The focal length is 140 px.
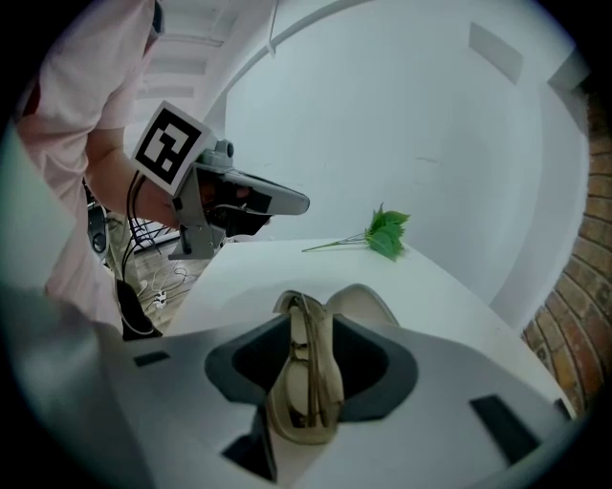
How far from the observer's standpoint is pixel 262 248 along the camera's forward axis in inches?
15.72

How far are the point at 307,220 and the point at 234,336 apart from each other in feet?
2.90

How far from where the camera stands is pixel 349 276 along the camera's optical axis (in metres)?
0.30

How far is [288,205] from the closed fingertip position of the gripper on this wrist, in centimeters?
11.9

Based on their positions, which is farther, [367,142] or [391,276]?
[367,142]

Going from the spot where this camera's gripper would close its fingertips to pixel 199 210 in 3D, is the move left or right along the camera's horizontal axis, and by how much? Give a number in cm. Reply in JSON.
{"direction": "left", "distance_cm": 10.1}

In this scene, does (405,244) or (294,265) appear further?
(405,244)

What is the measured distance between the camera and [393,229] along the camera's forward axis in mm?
352

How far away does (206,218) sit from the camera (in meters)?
0.13

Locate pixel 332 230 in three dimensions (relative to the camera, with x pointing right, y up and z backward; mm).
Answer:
(130, 70, -815)

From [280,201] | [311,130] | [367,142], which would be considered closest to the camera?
[280,201]

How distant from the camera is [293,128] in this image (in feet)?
2.54

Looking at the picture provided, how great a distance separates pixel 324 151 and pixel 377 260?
641 millimetres

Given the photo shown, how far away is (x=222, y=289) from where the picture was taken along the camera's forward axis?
0.808 ft

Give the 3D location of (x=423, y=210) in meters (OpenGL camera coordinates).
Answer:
(0.451, 0.128, -0.478)

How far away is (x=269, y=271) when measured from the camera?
1.009 ft

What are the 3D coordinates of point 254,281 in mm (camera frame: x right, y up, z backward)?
(-111, -78, -276)

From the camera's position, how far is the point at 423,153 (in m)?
0.41

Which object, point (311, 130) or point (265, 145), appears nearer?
point (311, 130)

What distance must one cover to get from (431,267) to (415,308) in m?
0.19

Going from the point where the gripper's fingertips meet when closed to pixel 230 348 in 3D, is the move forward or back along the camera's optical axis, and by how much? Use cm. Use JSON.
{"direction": "back", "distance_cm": 5.3}

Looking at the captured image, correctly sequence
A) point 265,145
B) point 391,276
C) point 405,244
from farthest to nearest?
1. point 265,145
2. point 405,244
3. point 391,276

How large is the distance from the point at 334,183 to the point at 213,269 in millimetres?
664

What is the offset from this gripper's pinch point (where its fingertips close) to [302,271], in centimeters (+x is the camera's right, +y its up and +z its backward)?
(-0.8, -1.1, -20.6)

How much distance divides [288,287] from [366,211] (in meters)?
0.54

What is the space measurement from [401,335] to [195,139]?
0.20 meters

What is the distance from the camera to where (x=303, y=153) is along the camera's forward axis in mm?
784
